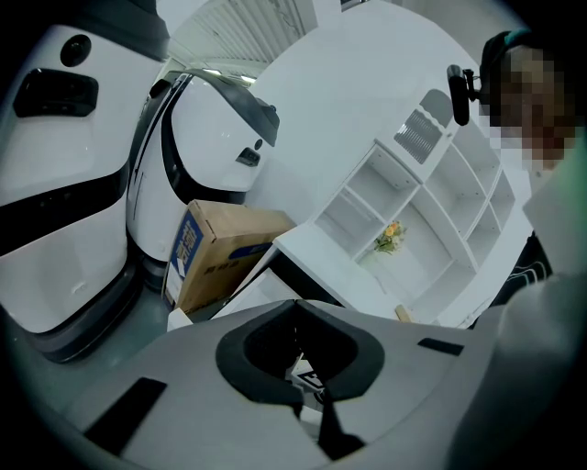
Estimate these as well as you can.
Tell me the distance from the camera to the spot at pixel (362, 266).
A. 77.1 centimeters
B. 47.8 centimeters
Answer:
A.
I want the one farther from the camera, the spot at pixel (182, 219) or the spot at pixel (338, 266).
A. the spot at pixel (338, 266)
B. the spot at pixel (182, 219)
Answer:
A.
The spot at pixel (251, 205) is how far from the camera?
A. 50.9 centimeters
B. 101.9 centimeters
Answer:
B.
Checking: how far is the spot at pixel (340, 236) from my camera right now?
A. 88.2 centimeters
B. 137.1 centimeters
Answer:
A.
